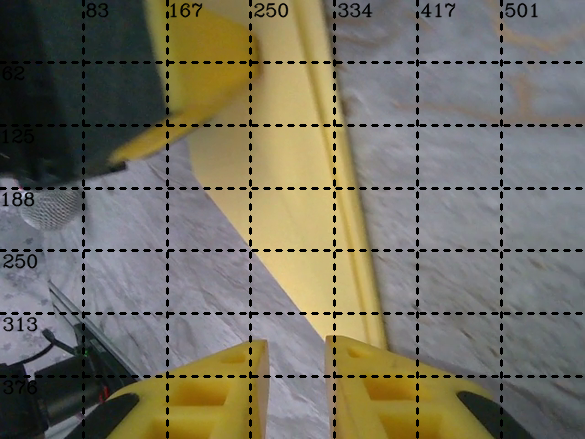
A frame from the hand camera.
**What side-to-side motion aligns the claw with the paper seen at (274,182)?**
left 0.008m

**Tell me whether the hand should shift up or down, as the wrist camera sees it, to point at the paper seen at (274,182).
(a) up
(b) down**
a

